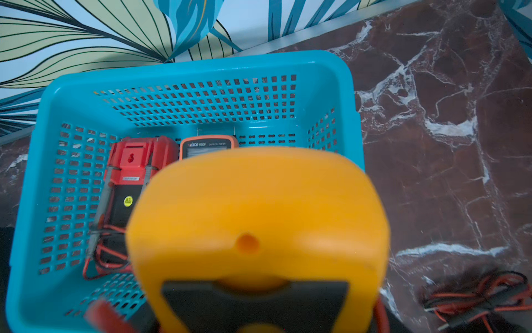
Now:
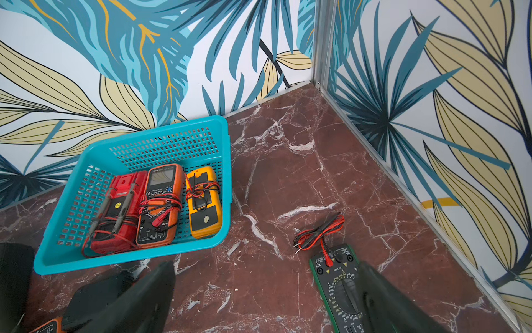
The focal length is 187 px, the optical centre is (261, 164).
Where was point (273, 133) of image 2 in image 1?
[395, 90]
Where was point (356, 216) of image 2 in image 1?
out of view
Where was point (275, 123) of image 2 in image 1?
[400, 69]
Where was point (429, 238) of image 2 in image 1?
out of view
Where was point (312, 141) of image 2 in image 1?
[472, 119]
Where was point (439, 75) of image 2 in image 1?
out of view
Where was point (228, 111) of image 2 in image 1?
[301, 27]
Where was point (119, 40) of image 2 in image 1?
out of view
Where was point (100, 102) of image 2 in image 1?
out of view
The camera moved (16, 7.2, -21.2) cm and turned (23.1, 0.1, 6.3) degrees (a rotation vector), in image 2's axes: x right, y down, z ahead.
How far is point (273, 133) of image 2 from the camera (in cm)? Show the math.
In image 1: (395, 90)
Lens distortion: small, but non-square pixels can throw off triangulation
Depth by eye ≈ 51.2 cm
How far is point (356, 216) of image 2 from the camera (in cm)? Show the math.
In image 1: out of view, so can't triangulate
Depth by eye ≈ 37.6 cm
